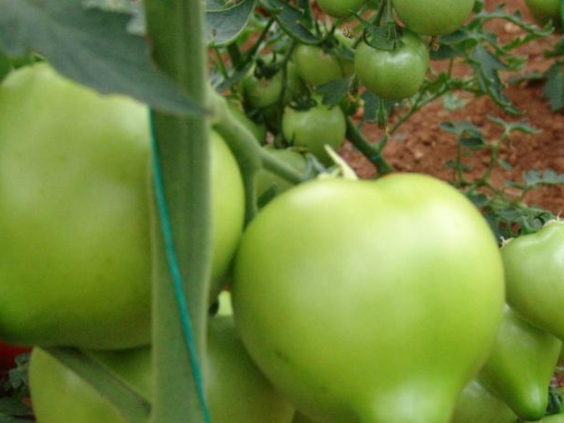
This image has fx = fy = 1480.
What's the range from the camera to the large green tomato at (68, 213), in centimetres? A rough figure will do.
38 centimetres
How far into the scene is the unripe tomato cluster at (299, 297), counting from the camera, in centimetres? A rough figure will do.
39 centimetres
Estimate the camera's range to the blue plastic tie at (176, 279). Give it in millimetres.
375 millimetres
